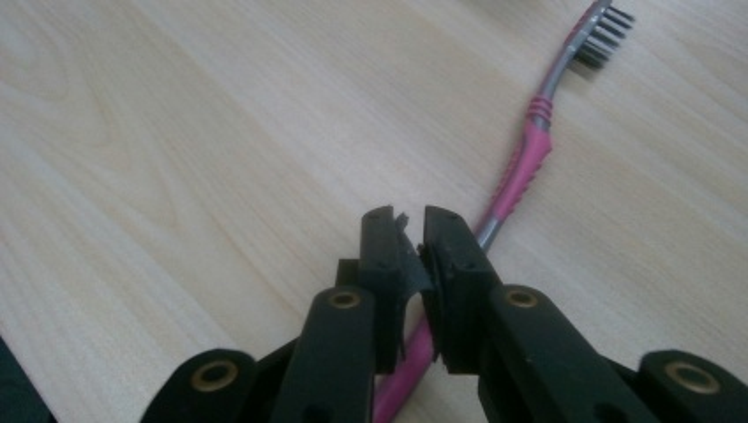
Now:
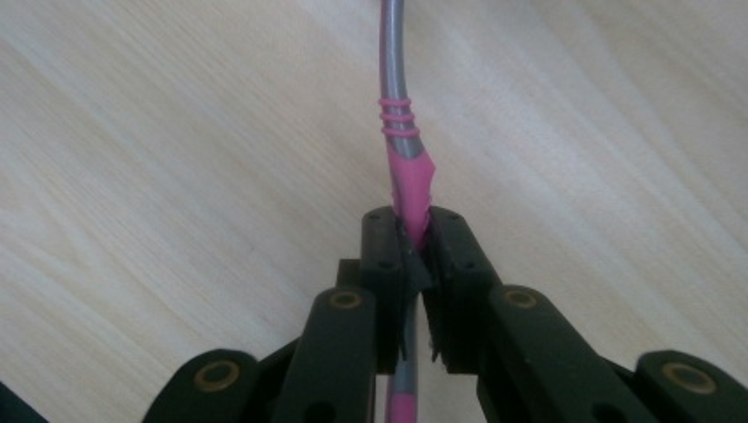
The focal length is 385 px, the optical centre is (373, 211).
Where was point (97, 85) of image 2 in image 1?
[232, 63]
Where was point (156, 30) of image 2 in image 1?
[297, 25]
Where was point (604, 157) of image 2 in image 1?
[733, 139]
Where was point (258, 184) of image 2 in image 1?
[382, 152]
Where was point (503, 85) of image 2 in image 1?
[619, 77]
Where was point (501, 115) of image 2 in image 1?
[622, 100]
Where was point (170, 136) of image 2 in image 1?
[295, 107]
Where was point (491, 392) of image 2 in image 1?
on the gripper
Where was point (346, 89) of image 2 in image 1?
[472, 74]
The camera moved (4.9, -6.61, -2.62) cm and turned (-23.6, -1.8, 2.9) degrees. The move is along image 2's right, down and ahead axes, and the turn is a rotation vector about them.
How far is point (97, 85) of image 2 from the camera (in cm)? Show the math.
Same point in image 1: (232, 63)
Lens distortion: small
With the camera's turn undone = (232, 63) rotated by (23.6, 1.8, -2.9) degrees = (191, -154)
Shift in y = -154 - 85 = -239 px
Pixels from centre = -154 - 211 = -365 px
Depth = (focal length * move down - pixels from centre * move ahead) / shift = (385 * (-6.61) - (-365) * (-2.62)) / (-239) = (-2544.85 - 956.3) / (-239) = -3501.15 / (-239) = 14.6 cm
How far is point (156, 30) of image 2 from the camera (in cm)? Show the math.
Same point in image 1: (297, 25)
Lens distortion: small
With the camera's turn undone = (297, 25) rotated by (23.6, 1.8, -2.9) degrees = (266, -229)
Shift in y = -229 - 30 = -259 px
Pixels from centre = -229 - 211 = -440 px
Depth = (focal length * move down - pixels from centre * move ahead) / shift = (385 * (-6.61) - (-440) * (-2.62)) / (-259) = (-2544.85 - 1152.8) / (-259) = -3697.65 / (-259) = 14.3 cm
